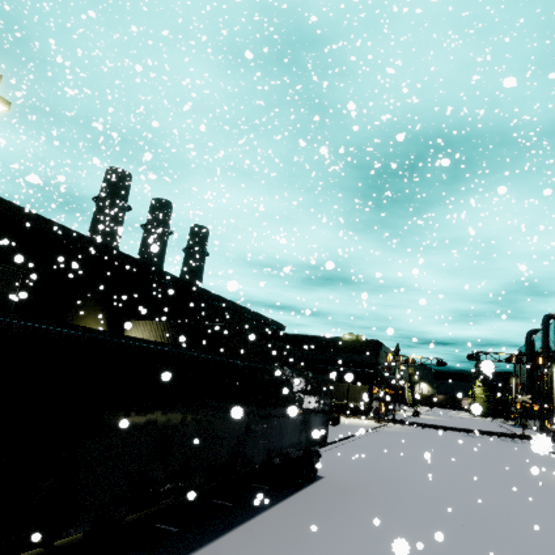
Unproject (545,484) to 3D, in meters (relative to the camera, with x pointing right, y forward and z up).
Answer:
(13.20, 18.67, -10.31)

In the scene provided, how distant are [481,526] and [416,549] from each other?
11.4 feet

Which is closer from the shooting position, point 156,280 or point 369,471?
point 369,471

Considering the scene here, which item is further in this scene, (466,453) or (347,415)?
(347,415)

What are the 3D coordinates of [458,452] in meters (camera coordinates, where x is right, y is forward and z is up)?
(13.22, 28.37, -12.82)

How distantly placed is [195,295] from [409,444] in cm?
2138

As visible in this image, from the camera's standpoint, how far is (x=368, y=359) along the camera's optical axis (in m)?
59.3

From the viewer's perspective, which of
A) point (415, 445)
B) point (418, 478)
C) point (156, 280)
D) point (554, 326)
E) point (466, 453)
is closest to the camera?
point (418, 478)

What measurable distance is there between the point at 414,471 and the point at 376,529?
394 inches

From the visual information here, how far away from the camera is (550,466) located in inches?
986

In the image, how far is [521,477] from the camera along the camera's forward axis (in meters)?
20.3

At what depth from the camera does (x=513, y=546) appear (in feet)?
32.9

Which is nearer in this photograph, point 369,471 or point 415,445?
point 369,471

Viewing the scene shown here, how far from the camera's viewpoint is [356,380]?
5917 centimetres

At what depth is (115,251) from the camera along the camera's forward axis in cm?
2737

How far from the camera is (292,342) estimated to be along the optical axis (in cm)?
6476

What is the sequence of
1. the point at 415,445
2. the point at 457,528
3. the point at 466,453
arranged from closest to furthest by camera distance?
the point at 457,528 → the point at 466,453 → the point at 415,445

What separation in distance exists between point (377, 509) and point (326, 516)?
2050 millimetres

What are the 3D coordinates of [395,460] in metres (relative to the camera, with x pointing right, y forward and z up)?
(6.78, 22.56, -10.44)

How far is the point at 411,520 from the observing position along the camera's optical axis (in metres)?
11.7

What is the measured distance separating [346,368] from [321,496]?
4655 centimetres

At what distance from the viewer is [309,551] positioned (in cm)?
899

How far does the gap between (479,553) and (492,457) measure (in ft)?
69.7
